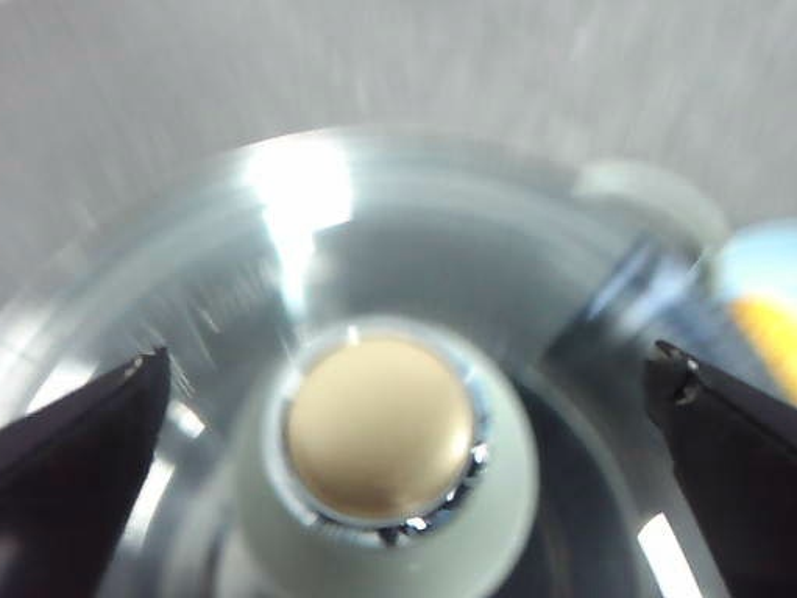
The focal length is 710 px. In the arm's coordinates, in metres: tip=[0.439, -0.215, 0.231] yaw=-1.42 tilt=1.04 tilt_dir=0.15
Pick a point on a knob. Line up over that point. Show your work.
Knob: at (384, 448)
Where the gripper would land: (412, 410)
Gap right in the image ≈ -0.006 m
Gap up in the image ≈ -0.007 m
Image right, in the arm's axes = (cos(yaw), sin(yaw)) = (cos(-1.42), sin(-1.42)) = (0.150, -0.989)
Image up, in the arm's axes = (-sin(yaw), cos(yaw)) = (0.989, 0.150)
Move = gap right × image right + gap up × image up = -0.006 × (0.150, -0.989) + (-0.007) × (0.989, 0.150) = (-0.008, 0.005) m
Target = tip + move = (0.439, -0.215) + (-0.008, 0.005) = (0.431, -0.210) m
Distance to move = √((-0.008)² + 0.005²) = 0.009 m
Lined up already (within 0.02 m)? 0.009 < 0.02, so yes
